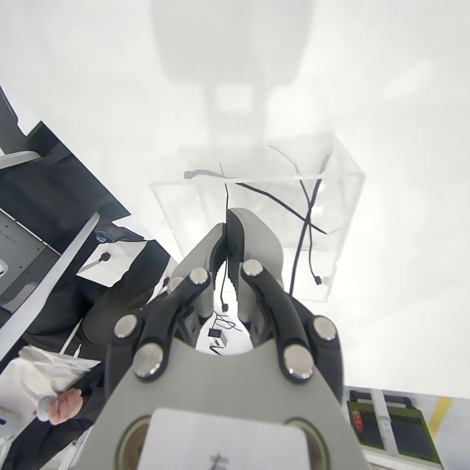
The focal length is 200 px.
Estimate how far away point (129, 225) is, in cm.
67.1
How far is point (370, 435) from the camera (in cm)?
184.3
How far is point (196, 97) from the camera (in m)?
0.106
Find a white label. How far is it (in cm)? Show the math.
Location: (180, 439)
Endpoints: (146, 439), (305, 439)
Apparent size = 305 - 146 = 159 px
True size ≈ 3.5 cm
Distance = focal length * true size / apparent size = 200 * 3.5 / 159 = 4.4 cm
